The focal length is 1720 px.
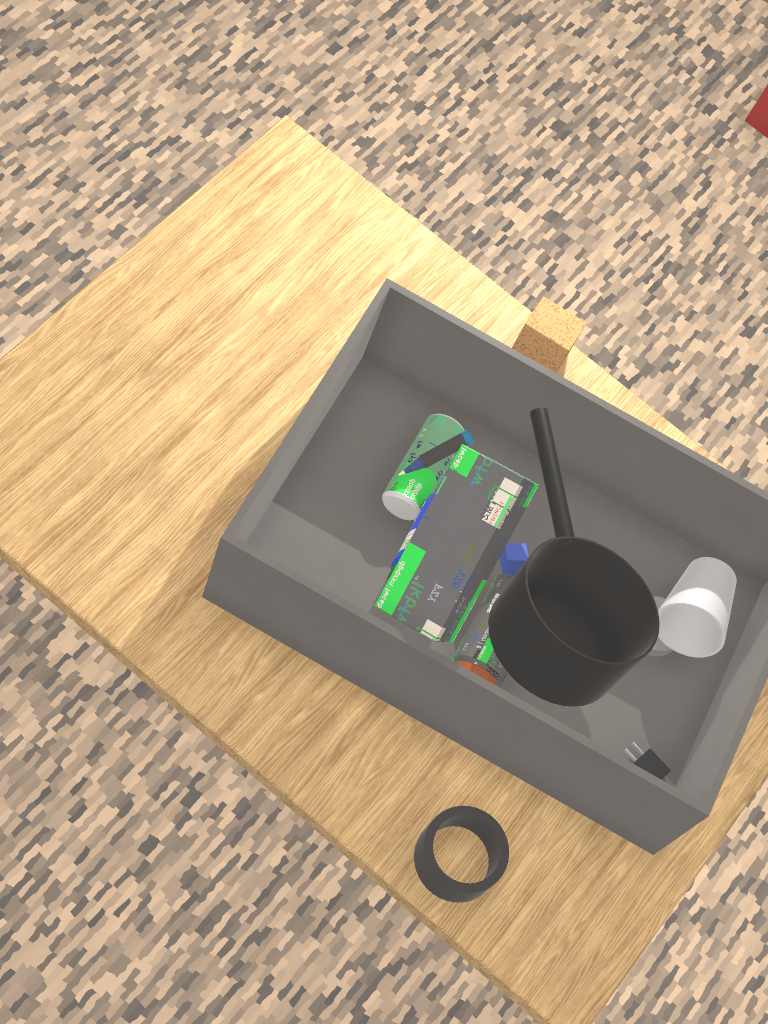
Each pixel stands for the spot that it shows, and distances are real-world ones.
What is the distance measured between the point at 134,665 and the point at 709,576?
2.249 ft

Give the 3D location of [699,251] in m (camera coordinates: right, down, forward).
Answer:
(0.611, -0.505, 3.336)

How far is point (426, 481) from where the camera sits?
2066 millimetres

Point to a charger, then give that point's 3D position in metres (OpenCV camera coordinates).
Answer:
[649, 762], at (0.309, 0.292, 2.006)

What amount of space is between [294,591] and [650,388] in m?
1.466

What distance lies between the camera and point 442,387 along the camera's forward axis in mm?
2148

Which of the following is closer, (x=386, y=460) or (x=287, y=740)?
(x=287, y=740)

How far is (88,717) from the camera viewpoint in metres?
2.687

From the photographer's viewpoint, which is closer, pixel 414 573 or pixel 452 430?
pixel 414 573

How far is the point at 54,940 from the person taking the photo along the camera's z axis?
2534 millimetres

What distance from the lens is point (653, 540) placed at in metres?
2.157

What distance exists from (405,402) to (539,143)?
1363 mm

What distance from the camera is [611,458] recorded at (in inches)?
82.64

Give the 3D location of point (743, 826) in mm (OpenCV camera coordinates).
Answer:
(594, 520, 2844)

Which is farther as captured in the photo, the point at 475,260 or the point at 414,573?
the point at 475,260

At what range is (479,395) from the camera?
6.968 feet

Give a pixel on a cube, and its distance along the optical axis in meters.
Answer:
(513,557), 2.012 meters

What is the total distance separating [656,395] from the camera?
3.172m

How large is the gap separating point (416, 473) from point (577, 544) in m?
0.223
